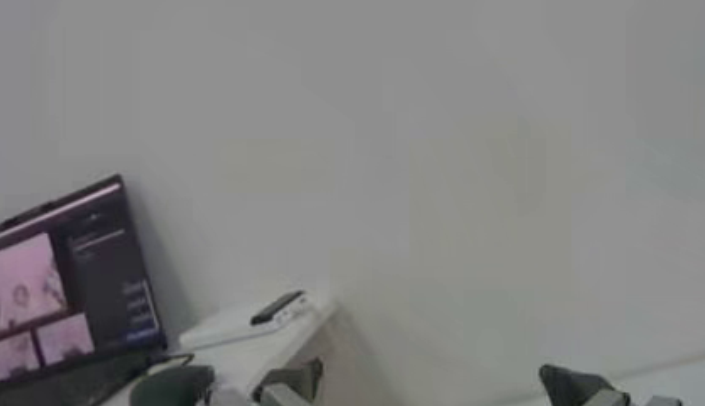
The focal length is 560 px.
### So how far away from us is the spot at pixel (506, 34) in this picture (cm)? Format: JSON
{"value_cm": 62.4}

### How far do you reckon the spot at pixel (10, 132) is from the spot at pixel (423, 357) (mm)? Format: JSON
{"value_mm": 686}

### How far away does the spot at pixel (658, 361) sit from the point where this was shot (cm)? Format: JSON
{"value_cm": 61.8}

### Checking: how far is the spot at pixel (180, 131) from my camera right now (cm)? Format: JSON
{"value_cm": 78.4}

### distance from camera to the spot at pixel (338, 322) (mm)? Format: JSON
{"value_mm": 754}

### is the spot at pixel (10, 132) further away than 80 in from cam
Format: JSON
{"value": false}

